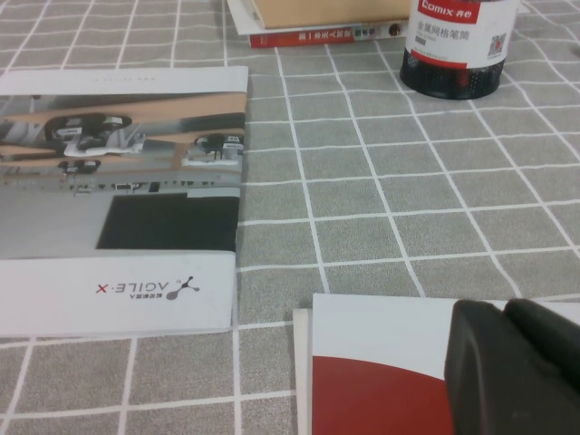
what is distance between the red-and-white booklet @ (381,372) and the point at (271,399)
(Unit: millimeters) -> About 50 mm
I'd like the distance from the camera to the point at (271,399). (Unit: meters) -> About 0.242 m
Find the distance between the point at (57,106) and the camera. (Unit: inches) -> About 17.2 in
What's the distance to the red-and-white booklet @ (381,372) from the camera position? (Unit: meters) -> About 0.247 m
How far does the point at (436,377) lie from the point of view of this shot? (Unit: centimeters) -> About 24.5 cm
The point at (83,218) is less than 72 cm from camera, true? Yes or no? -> Yes
